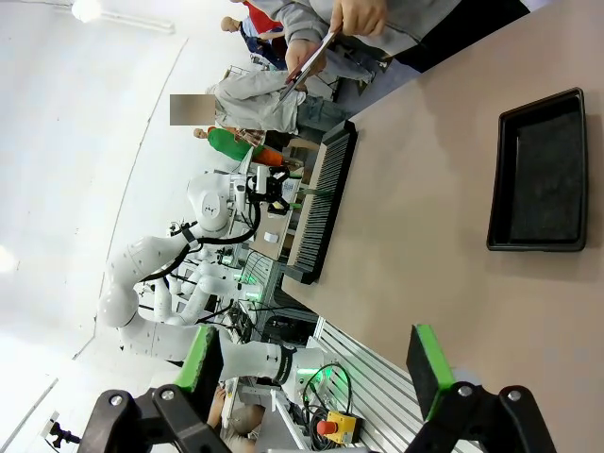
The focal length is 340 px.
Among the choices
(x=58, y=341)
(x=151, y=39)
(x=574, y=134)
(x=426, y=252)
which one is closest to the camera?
(x=574, y=134)

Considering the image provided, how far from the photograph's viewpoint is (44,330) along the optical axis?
394.3 centimetres

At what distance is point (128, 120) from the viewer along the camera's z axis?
4478 millimetres

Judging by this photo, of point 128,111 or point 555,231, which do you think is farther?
point 128,111

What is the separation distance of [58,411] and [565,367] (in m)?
3.867

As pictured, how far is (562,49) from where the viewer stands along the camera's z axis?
313mm

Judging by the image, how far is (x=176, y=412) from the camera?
0.280 feet

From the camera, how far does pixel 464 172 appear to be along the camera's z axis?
484mm

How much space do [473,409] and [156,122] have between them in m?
5.381

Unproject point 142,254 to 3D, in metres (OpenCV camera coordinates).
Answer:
(-0.439, 0.055, 0.854)

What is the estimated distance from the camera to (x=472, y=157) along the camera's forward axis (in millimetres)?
476

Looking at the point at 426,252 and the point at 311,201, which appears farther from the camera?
the point at 311,201

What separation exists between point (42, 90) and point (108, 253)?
2866mm

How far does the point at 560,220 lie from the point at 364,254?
0.462 meters

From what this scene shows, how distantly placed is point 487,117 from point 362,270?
1.311 feet

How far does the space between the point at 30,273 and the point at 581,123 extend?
19.476 ft

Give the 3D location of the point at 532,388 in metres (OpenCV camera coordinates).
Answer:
(0.241, 0.162, 0.273)

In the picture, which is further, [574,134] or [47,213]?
[47,213]

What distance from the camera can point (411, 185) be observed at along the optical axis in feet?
2.054

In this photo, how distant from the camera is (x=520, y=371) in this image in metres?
0.298

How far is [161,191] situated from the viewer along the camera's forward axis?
476.2 centimetres

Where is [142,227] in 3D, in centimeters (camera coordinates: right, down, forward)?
(-240.2, -9.5, 470.8)

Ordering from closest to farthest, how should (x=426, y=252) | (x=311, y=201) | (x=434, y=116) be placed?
(x=426, y=252) → (x=434, y=116) → (x=311, y=201)
